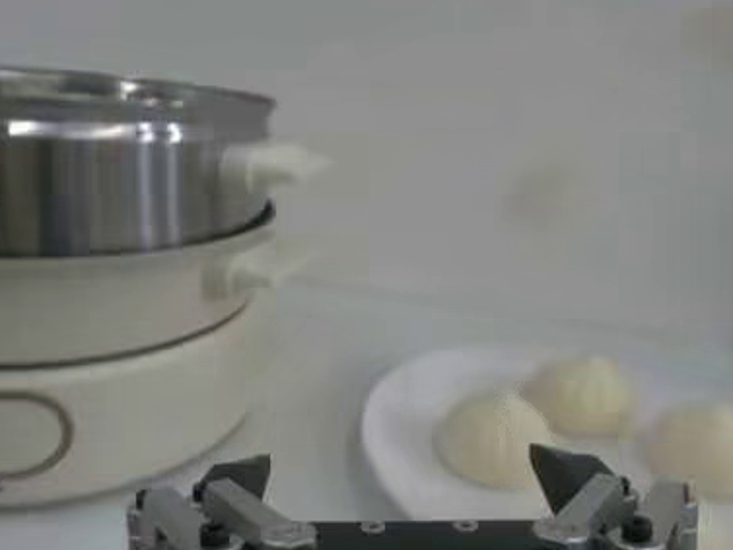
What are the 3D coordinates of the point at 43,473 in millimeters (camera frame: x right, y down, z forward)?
(-168, 103, 327)

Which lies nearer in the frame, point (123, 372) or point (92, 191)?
point (92, 191)

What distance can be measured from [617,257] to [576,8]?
0.259m

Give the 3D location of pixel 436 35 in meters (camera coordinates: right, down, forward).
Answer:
(0.071, -0.241, 0.664)

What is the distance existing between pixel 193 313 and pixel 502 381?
0.290 meters

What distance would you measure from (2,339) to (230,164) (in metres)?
0.138

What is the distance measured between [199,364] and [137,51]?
48.8 centimetres

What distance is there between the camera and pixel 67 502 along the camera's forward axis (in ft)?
1.214

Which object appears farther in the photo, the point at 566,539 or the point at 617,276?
the point at 617,276

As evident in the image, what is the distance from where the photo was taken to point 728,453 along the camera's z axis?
0.404m

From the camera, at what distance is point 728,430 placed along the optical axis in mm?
411

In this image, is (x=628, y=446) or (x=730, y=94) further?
(x=730, y=94)

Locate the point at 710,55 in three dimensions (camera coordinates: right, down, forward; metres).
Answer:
(0.342, -0.217, 0.642)

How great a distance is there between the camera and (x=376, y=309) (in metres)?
0.705

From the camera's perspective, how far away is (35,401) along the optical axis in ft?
1.024

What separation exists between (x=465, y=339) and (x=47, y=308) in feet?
1.460

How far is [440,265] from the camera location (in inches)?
28.35

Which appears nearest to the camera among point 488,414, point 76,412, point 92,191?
point 92,191

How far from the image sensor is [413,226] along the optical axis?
712mm

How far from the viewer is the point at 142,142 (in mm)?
295

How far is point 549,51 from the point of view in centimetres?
65.6

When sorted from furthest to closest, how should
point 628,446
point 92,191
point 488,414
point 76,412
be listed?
point 628,446, point 488,414, point 76,412, point 92,191

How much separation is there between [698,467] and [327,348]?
0.323m
